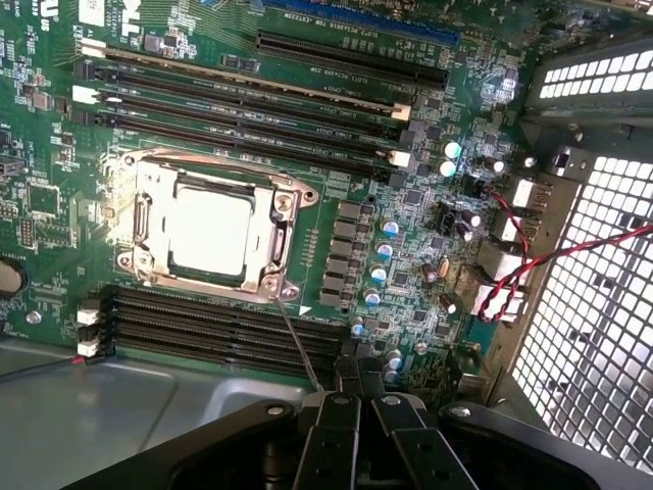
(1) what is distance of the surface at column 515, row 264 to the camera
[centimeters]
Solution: 19.4
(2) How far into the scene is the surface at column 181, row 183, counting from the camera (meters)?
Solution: 0.205
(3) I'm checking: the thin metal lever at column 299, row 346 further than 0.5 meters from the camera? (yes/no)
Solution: No.
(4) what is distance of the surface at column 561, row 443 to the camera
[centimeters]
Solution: 8.5
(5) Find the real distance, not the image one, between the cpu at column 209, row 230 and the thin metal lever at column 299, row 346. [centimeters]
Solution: 8.3
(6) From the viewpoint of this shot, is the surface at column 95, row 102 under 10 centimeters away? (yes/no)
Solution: No.
